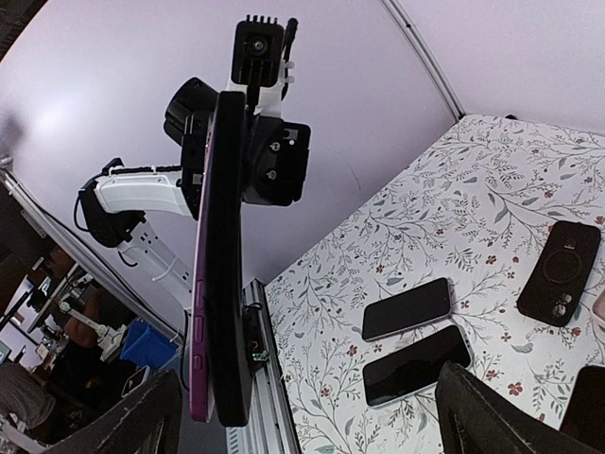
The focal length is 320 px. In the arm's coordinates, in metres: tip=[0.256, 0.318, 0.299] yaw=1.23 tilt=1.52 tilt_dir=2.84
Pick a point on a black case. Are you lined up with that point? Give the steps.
Black case: pixel (549, 298)
Going straight down, the gripper lands: below the image
Offset right in the image ≈ 0.151 m
Offset up in the image ≈ 0.160 m
Image right, in the arm's axes = (cos(yaw), sin(yaw)) = (cos(1.23), sin(1.23)) = (0.334, 0.942)
Image up, in the arm's axes = (-sin(yaw), cos(yaw)) = (-0.942, 0.334)
Move = offset right * image right + offset up * image up = 0.151 * (0.334, 0.942) + 0.160 * (-0.942, 0.334) = (-0.100, 0.196) m
New position = tip + move = (0.256, 0.318) + (-0.100, 0.196) = (0.156, 0.514) m
Distance to move = sqrt((-0.100)^2 + 0.196^2) = 0.220 m
Lined up (within 0.02 m)? 0.220 >= 0.02, so no
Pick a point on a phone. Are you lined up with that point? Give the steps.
Phone: pixel (410, 369)
Going straight down, the gripper lands: below the image
Offset right in the image ≈ -0.043 m
Offset up in the image ≈ 0.178 m
Image right, in the arm's axes = (cos(yaw), sin(yaw)) = (cos(1.23), sin(1.23)) = (0.334, 0.942)
Image up, in the arm's axes = (-sin(yaw), cos(yaw)) = (-0.942, 0.334)
Move = offset right * image right + offset up * image up = -0.043 * (0.334, 0.942) + 0.178 * (-0.942, 0.334) = (-0.182, 0.019) m
New position = tip + move = (0.256, 0.318) + (-0.182, 0.019) = (0.074, 0.337) m
Distance to move = sqrt((-0.182)^2 + 0.019^2) = 0.183 m
Lined up (within 0.02 m)? 0.183 >= 0.02, so no
